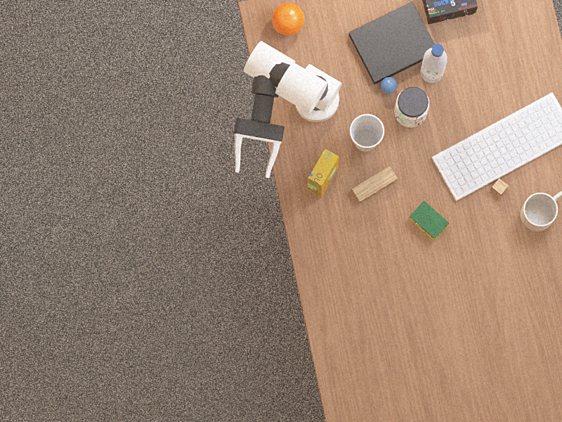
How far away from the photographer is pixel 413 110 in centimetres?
525.0

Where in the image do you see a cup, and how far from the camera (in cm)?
(367, 131), 536.0 cm

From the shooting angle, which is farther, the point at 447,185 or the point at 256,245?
the point at 256,245

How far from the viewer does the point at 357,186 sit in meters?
5.318

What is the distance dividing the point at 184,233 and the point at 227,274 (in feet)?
0.592

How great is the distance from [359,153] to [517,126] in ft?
1.354

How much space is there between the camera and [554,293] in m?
5.287

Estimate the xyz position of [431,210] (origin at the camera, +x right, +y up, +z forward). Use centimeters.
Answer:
(38.4, 0.1, 529.5)

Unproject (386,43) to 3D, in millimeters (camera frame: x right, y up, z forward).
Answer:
(272, 432, 5376)

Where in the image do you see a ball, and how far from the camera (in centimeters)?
[388, 85], 534.2 centimeters

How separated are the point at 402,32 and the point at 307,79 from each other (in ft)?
1.814

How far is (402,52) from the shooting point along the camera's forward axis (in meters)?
5.371

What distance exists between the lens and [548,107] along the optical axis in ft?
17.565

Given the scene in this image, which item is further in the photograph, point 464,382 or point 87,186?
point 87,186

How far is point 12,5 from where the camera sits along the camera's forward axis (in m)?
6.412

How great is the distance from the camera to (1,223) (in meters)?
6.294

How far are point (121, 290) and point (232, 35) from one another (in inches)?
33.73

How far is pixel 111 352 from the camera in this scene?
6223 mm
